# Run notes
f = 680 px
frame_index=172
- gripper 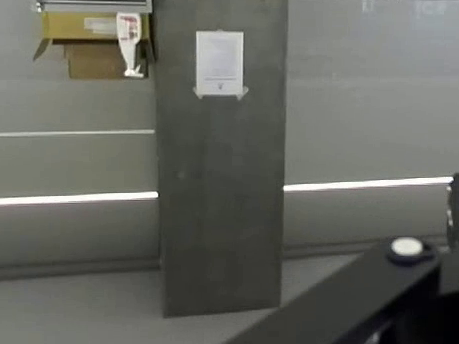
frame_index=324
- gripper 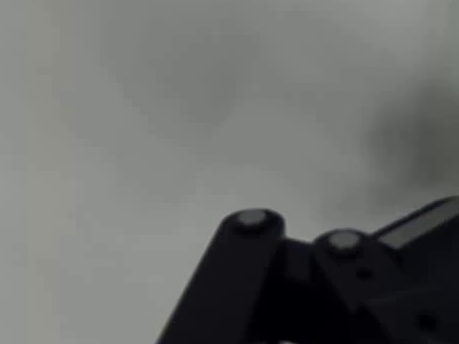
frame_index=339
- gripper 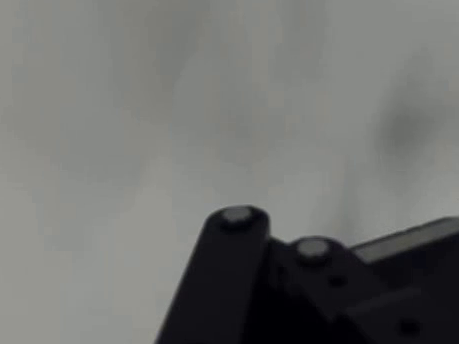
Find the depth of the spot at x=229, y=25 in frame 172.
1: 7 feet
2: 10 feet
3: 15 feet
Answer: 2
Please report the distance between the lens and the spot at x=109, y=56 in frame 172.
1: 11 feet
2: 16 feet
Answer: 1
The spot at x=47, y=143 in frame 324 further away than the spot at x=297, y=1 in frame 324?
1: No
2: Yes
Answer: 2
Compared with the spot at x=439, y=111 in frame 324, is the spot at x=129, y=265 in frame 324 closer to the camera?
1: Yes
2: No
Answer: 2
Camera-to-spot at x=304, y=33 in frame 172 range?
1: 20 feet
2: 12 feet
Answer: 2
